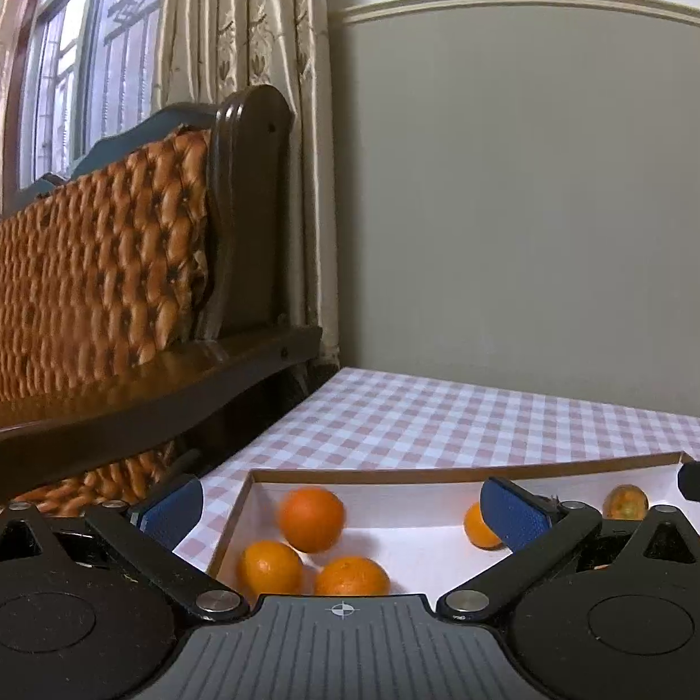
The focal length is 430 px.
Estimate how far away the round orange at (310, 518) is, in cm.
24.4
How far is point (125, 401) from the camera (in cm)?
29.3
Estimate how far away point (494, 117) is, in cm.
43.9
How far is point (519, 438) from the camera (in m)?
0.381
